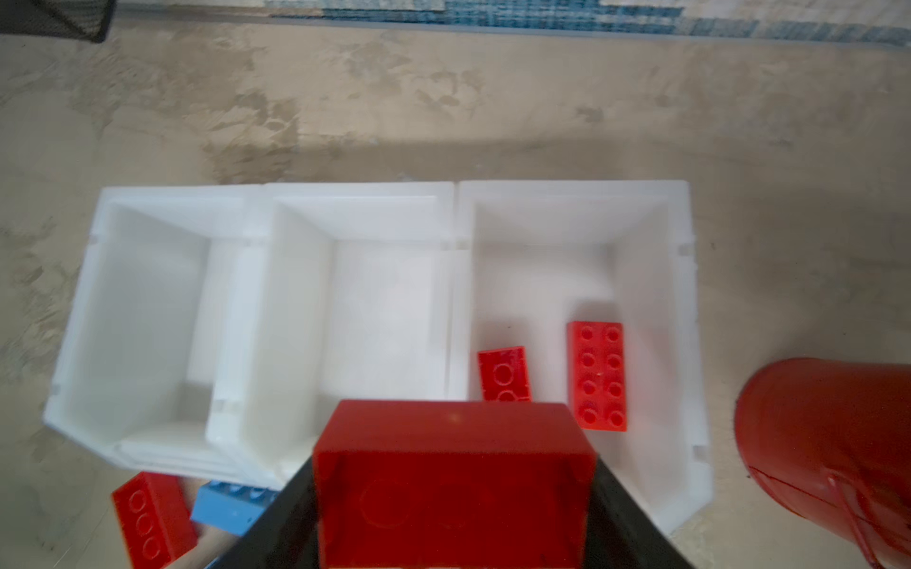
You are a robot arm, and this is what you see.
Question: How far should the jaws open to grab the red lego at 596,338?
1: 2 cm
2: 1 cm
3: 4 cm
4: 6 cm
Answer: 3: 4 cm

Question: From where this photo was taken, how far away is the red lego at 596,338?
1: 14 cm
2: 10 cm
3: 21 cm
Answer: 3: 21 cm

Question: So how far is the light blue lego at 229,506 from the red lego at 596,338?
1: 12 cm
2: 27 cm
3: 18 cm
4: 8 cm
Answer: 2: 27 cm

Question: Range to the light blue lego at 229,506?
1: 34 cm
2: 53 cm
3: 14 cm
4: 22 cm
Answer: 4: 22 cm

